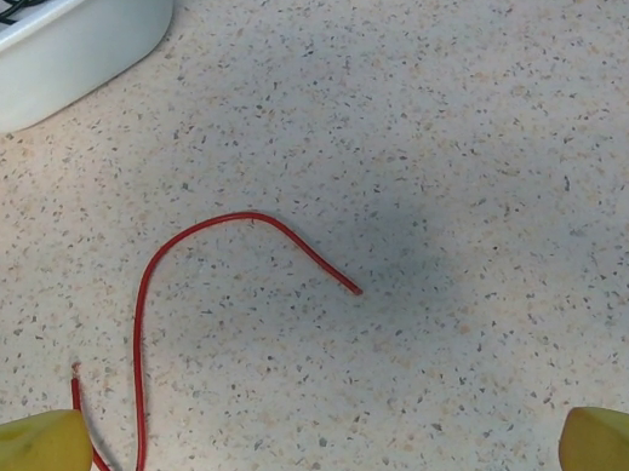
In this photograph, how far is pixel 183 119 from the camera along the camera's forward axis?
26.3cm

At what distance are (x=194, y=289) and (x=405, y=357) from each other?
10.6cm

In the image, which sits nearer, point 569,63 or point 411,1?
point 569,63

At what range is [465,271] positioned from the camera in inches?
8.72

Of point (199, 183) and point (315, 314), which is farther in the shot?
point (199, 183)

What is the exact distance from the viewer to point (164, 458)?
0.207 metres

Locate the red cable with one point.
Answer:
(139, 366)

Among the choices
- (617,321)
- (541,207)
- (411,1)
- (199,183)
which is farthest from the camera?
(411,1)

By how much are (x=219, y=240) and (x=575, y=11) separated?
228 mm

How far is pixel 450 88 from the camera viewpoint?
25.3 cm

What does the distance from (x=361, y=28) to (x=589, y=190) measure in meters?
0.149

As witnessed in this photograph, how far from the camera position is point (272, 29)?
0.908 feet

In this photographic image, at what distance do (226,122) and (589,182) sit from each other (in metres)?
0.187

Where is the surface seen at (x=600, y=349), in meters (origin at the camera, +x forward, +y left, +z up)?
(0.205, -0.126, -0.050)

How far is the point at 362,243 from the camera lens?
0.757ft

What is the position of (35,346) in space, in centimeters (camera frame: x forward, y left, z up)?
(22.9, 13.7, -5.5)

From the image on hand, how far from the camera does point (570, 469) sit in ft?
0.291

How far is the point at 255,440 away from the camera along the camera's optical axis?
206 millimetres
